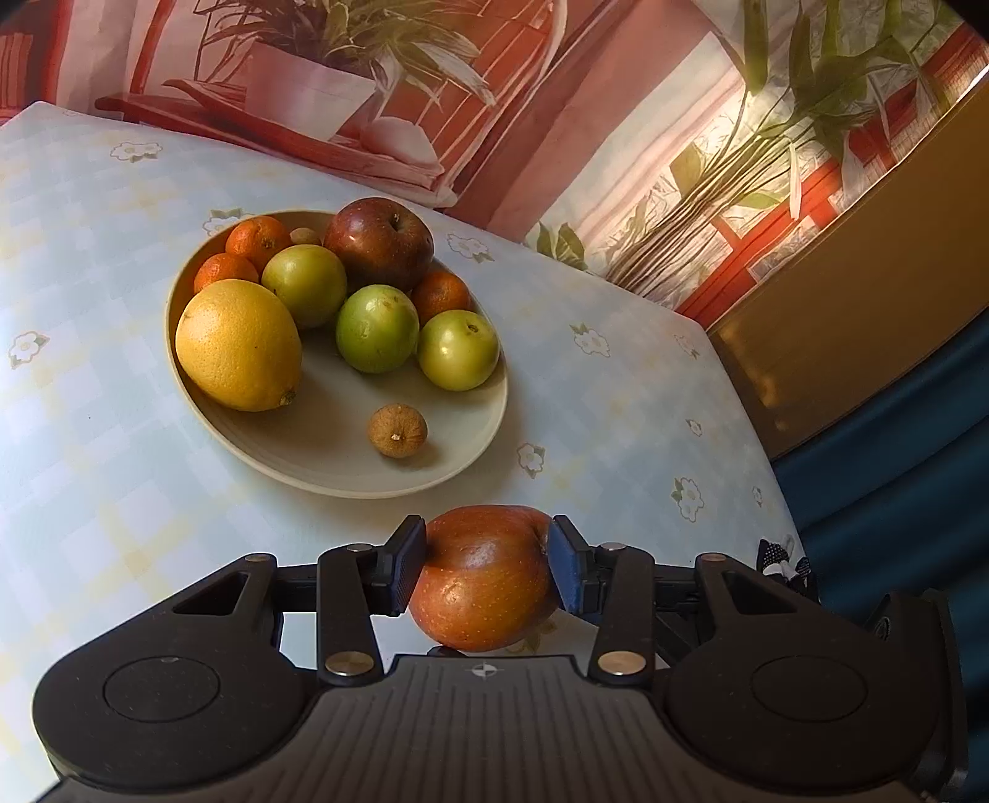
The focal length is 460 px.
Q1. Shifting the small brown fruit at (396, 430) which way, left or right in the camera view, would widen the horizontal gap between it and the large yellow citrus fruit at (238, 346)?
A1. right

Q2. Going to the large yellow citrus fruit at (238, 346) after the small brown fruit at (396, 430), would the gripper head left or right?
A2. left

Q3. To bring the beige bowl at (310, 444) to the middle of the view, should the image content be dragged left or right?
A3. right

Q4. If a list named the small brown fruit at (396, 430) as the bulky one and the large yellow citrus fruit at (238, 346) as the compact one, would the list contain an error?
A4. yes

